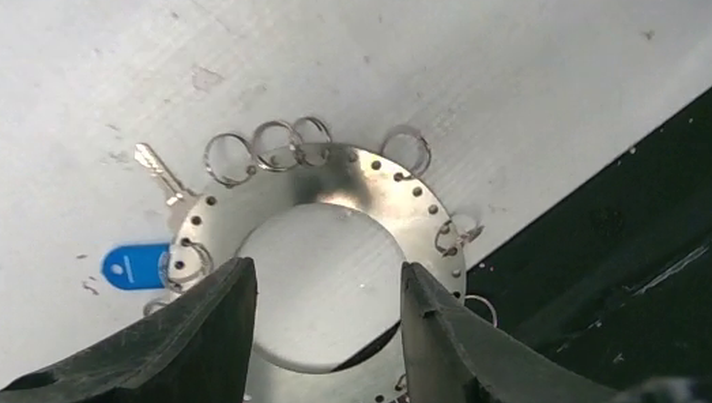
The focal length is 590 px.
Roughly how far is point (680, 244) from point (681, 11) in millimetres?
108

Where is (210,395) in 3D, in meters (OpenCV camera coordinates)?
(-0.025, 0.034, 0.102)

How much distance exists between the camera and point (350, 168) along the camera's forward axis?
26.7 cm

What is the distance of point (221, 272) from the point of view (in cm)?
13.1

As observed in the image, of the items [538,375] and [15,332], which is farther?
[15,332]

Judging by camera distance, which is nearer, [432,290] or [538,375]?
[538,375]

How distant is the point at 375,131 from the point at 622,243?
5.17 inches

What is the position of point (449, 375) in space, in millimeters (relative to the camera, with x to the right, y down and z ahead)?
(13, 23, 80)

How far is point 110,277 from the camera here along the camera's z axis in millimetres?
274

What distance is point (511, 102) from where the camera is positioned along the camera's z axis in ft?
0.867

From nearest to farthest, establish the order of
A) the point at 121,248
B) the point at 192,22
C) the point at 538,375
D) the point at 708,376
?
1. the point at 538,375
2. the point at 192,22
3. the point at 121,248
4. the point at 708,376

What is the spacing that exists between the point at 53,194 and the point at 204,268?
76 mm

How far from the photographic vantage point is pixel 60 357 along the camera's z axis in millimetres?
285

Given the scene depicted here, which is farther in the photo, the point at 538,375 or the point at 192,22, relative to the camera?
the point at 192,22

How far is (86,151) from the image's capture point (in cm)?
26.1

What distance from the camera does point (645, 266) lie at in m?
0.286

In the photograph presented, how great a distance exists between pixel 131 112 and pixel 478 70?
154mm

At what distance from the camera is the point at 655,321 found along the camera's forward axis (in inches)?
11.54

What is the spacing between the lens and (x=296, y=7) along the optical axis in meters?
0.250

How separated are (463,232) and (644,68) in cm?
10.8

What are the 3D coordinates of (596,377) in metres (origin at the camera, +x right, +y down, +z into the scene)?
(0.122, 0.089, 0.299)

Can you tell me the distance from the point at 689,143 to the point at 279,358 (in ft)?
0.719

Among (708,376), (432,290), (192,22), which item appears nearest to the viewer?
(432,290)
